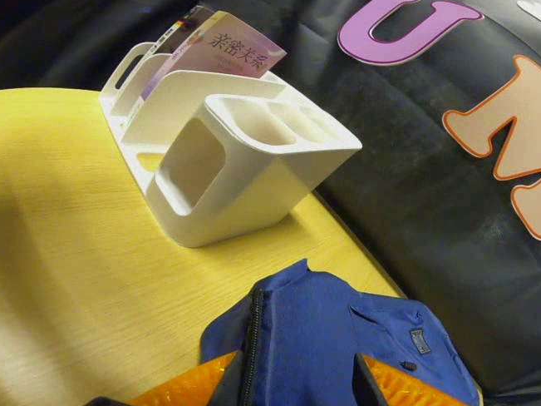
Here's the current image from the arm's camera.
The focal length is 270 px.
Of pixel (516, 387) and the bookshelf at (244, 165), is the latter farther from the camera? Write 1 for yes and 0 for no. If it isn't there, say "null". 0
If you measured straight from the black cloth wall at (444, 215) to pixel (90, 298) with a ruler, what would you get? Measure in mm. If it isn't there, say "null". 610 millimeters.
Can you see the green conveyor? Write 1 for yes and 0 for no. 0
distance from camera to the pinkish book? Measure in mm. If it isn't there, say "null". 324 millimeters.
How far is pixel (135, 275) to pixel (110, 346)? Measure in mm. 81 millimeters.
